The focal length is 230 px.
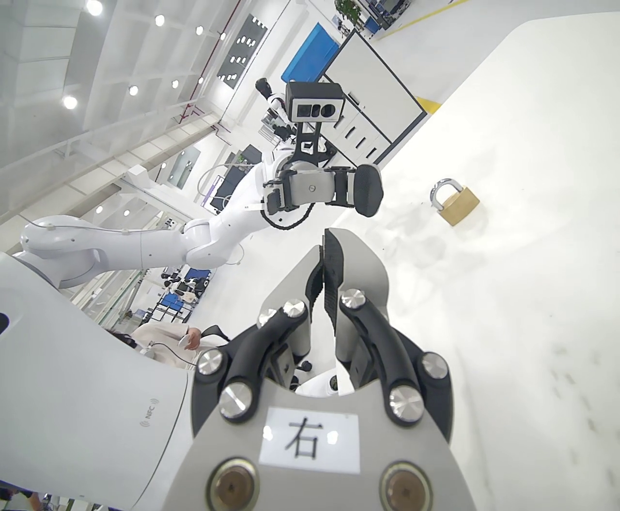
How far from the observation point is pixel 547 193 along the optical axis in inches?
8.71

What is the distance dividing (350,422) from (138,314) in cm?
792.4

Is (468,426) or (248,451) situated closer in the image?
(248,451)

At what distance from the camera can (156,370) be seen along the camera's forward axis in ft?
1.327

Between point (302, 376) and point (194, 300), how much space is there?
17.968 feet

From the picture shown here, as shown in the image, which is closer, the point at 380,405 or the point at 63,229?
the point at 380,405

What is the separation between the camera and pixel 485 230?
261mm

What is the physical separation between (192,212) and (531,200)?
251.79 inches

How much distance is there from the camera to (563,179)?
0.215 metres

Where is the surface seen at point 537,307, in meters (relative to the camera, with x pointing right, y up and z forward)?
(0.186, -0.056, 0.182)

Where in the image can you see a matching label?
[310, 438]

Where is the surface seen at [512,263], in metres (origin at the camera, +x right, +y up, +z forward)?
(0.193, -0.023, 0.218)

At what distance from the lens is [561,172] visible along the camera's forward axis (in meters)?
0.219

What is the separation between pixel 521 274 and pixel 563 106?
0.222 m

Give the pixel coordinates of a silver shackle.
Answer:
(435, 191)

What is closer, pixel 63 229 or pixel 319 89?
pixel 319 89

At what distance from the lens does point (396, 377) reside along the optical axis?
72mm

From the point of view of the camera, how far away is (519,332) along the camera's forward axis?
0.602 ft

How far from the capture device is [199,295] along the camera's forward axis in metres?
6.159
